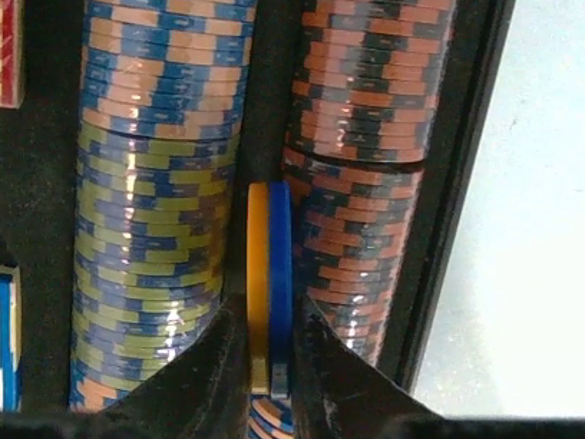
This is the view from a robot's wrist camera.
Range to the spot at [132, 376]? Roughly 0.155m from the viewpoint.
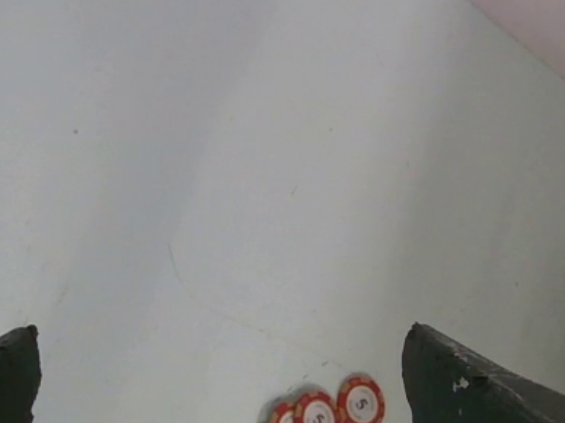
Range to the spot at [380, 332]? Roughly 0.469m from the viewpoint.
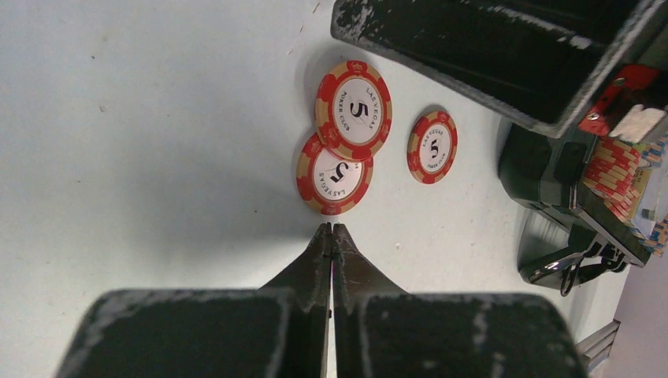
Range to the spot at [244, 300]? Roughly 0.033m from the viewpoint.
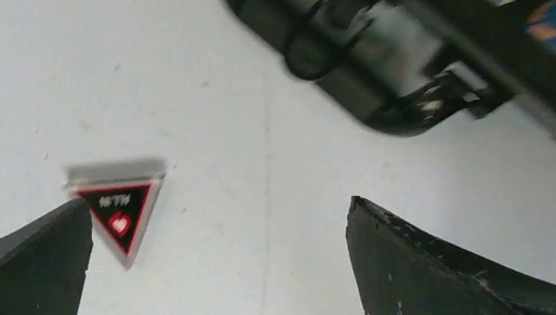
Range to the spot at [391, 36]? Roughly 0.254m from the viewpoint.
